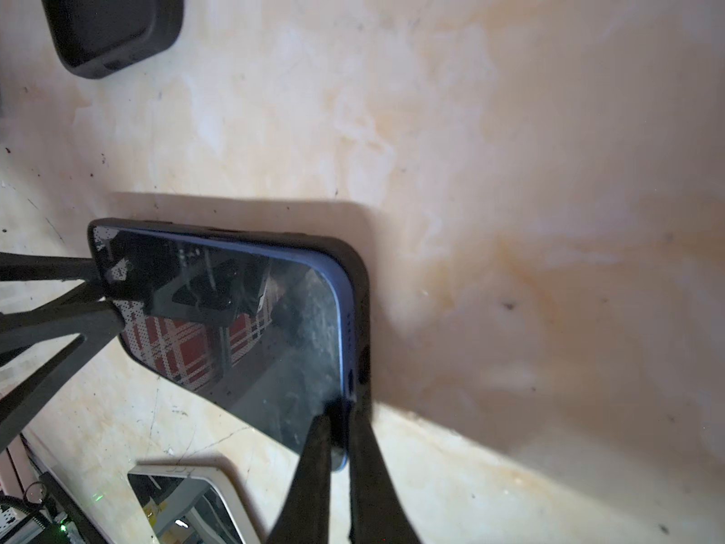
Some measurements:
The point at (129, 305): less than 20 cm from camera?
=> Yep.
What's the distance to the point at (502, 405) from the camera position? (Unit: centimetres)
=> The point at (502, 405) sits about 7.5 cm away.
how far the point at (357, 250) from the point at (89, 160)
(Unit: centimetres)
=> Straight line: 13.0 cm.
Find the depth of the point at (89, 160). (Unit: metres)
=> 0.121 m or so.
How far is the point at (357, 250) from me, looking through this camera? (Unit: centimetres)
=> That's 7.9 cm.
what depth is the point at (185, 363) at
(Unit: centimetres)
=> I'd say 12.2 cm.
